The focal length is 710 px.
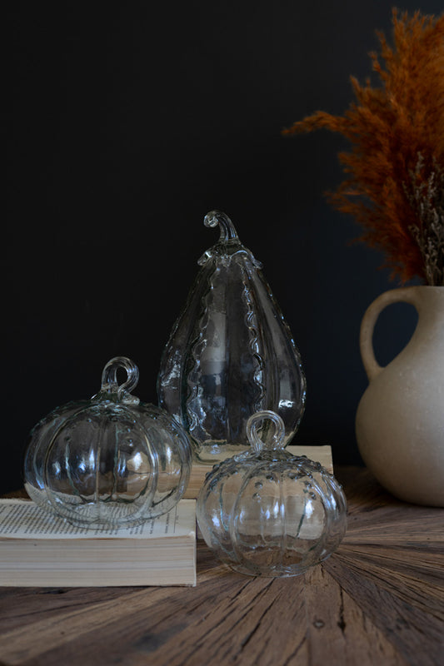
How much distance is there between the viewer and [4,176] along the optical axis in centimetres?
121

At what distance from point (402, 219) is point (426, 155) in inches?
3.4

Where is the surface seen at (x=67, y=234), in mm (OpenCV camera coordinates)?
(-262, -167, 1200)

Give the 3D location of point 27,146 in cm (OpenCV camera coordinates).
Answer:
(-33, -32, 120)

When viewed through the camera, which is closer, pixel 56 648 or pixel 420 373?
pixel 56 648

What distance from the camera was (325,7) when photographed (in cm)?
110

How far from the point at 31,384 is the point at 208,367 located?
1.68 feet

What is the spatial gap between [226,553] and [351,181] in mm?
558

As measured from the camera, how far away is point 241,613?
1.82ft

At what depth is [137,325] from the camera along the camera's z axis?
1.19 metres

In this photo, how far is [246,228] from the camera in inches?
44.8

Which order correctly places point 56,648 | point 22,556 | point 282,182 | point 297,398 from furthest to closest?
point 282,182 → point 297,398 → point 22,556 → point 56,648

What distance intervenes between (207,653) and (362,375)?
0.71 metres

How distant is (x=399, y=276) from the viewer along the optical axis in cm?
110

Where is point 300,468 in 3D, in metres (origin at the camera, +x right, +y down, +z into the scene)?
(0.07, 0.12, 0.63)

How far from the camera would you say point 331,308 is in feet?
3.73

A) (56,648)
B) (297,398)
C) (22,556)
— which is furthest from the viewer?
(297,398)

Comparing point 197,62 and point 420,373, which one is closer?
point 420,373

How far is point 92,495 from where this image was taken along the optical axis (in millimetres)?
632

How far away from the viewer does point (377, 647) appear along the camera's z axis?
0.50 m

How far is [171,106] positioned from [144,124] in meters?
0.05

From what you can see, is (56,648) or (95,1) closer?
(56,648)

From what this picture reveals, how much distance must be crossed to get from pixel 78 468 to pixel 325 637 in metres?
0.26
